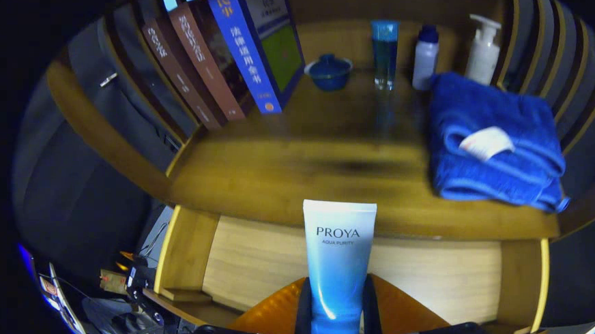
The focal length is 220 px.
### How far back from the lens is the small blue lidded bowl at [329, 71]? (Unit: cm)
31.1cm

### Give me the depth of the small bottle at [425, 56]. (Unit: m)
0.247m

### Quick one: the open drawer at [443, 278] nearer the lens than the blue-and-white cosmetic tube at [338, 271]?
No

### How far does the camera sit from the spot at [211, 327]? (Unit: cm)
5.9cm

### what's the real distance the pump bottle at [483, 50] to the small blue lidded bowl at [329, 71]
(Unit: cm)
23.8cm

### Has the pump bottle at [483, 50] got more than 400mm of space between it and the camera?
No

